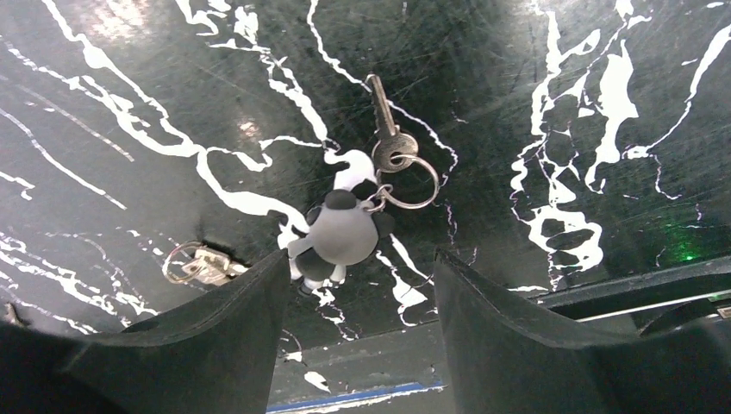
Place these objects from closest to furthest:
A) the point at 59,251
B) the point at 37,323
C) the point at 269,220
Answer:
1. the point at 269,220
2. the point at 59,251
3. the point at 37,323

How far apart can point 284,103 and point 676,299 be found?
0.184 m

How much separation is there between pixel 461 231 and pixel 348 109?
6.9cm

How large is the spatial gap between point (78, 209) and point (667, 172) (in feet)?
0.777

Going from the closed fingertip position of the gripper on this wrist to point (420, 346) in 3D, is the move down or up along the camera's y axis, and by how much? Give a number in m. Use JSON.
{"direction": "down", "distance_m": 0.059}

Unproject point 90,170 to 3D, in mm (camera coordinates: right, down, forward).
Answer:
(-112, -16, 151)

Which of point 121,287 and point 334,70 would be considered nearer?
point 334,70

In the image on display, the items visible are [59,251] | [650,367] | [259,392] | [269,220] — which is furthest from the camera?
[59,251]

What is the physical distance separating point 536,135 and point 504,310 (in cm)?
6.5

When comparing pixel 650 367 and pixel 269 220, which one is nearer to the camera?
pixel 650 367

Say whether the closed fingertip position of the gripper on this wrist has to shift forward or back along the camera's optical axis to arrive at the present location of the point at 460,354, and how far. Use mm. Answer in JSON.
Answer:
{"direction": "back", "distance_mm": 33}

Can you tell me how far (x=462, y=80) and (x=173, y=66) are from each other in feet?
0.302

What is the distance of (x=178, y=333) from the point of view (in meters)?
0.070

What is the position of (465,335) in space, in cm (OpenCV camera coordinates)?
(2.9, 3.7, 11.0)

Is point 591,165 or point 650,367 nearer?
point 650,367

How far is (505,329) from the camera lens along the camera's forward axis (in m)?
0.078

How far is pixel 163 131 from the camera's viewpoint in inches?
5.34

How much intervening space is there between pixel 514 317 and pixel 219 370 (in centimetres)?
6.6

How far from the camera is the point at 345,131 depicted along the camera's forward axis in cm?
12.9

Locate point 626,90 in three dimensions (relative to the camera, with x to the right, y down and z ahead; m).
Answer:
(0.078, -0.036, 0.112)

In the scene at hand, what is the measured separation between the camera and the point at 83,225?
173mm

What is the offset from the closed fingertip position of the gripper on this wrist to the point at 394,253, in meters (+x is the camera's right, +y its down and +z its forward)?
(0.014, 0.000, 0.016)

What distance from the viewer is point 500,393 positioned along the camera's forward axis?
8.2 cm

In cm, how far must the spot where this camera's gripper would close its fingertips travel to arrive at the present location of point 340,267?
1.1

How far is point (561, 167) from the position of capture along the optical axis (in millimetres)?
131

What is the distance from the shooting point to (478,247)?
0.159 m

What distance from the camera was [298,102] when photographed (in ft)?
0.406
